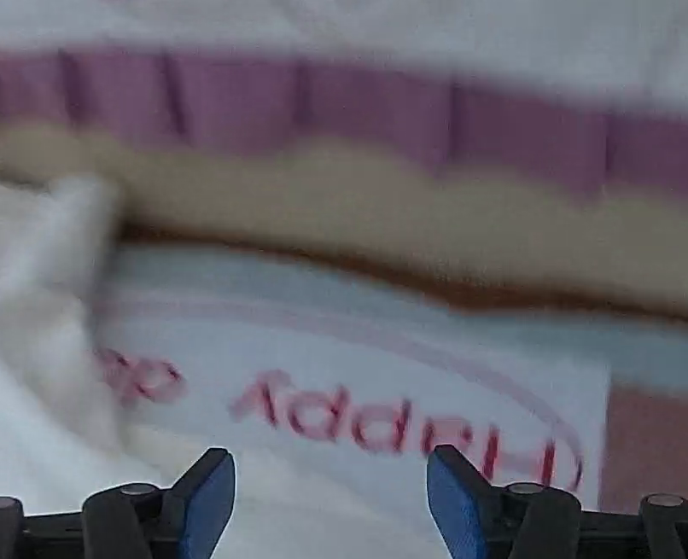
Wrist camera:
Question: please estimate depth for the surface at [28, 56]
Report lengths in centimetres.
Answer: ~28.1 cm

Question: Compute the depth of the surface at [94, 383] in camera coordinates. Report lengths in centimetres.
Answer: ~25.0 cm

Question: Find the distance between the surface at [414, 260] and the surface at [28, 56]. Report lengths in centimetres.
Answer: ~22.0 cm

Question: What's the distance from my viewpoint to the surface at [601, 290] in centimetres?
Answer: ~28.1 cm

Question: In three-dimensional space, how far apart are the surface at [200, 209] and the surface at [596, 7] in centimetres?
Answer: ~21.8 cm

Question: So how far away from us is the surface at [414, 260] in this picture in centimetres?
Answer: ~30.9 cm

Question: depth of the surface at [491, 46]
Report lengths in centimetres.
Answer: ~21.4 cm

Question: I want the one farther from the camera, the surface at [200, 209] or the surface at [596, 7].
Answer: The surface at [200, 209]

